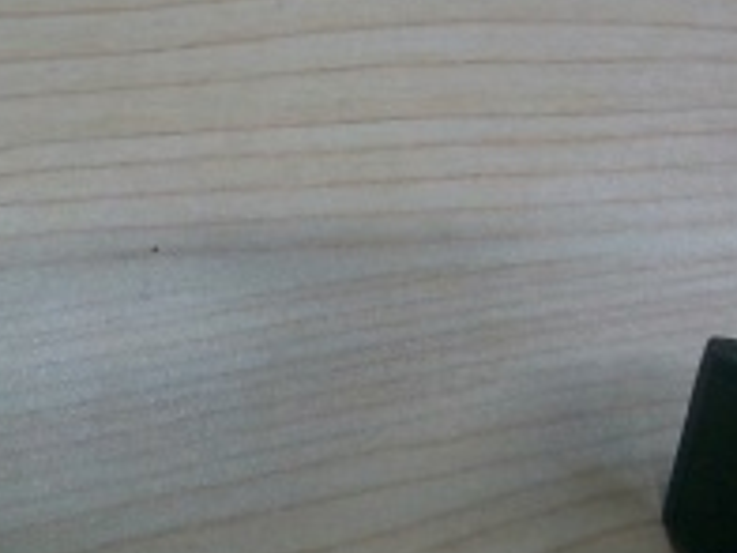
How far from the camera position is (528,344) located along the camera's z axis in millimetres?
112

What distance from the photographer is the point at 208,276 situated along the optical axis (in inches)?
4.26

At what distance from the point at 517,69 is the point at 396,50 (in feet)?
0.061

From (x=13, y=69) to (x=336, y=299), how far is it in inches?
2.40

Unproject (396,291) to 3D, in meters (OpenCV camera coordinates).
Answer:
(0.003, 0.002, 0.113)

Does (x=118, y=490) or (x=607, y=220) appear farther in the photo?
(x=607, y=220)

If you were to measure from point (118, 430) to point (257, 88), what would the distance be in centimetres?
5.7

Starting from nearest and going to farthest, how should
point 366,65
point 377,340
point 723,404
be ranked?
point 723,404
point 377,340
point 366,65

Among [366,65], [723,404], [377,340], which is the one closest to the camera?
[723,404]

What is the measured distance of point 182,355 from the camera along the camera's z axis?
0.102 meters

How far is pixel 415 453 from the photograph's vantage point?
0.335 feet

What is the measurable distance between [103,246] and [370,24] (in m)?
0.057

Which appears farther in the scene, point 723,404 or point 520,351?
point 520,351

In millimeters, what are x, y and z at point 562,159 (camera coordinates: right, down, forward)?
(27, -17, 128)

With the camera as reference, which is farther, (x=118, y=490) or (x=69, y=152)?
(x=69, y=152)

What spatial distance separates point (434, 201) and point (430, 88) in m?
0.020

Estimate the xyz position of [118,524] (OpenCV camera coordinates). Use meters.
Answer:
(-0.029, 0.029, 0.090)

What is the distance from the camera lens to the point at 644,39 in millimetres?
143

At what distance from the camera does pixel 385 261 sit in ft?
0.375

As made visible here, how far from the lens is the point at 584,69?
0.138 metres

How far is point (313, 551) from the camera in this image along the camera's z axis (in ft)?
0.307

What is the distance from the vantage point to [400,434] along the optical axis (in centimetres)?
10.3
